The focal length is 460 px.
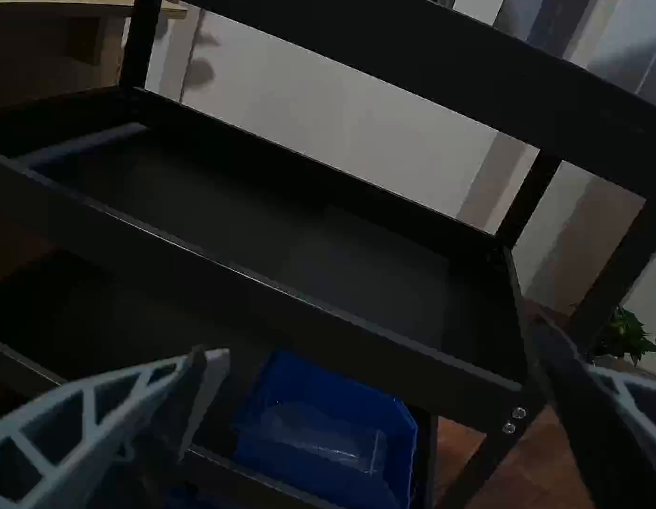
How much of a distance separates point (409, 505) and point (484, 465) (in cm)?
16.4

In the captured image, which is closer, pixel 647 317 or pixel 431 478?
pixel 431 478

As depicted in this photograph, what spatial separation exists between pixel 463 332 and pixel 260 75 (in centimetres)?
166.5

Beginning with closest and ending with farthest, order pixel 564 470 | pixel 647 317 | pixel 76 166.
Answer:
pixel 76 166 → pixel 564 470 → pixel 647 317

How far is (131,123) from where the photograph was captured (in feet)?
2.44

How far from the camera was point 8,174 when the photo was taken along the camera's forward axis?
42.6 cm

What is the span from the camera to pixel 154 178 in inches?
24.32

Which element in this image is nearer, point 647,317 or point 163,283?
point 163,283

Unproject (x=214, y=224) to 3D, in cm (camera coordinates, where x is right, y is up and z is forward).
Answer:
(-14.0, 3.5, 57.1)

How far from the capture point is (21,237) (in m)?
0.72

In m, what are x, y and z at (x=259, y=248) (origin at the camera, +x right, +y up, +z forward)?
(-0.082, 0.005, 0.556)

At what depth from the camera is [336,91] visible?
1842 millimetres

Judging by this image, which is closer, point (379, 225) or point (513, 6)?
point (513, 6)

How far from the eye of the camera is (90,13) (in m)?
0.59

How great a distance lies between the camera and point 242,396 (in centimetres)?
63.4

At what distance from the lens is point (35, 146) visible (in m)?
0.58

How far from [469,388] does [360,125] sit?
1.45 metres

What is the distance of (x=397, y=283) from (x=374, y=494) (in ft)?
0.81

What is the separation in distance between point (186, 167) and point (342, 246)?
0.843ft

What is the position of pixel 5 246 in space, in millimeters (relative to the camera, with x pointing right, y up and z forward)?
(-497, 9, 695)

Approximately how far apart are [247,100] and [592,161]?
1854 millimetres

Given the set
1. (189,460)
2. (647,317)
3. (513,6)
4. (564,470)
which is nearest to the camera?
(513,6)

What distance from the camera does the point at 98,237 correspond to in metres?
0.43
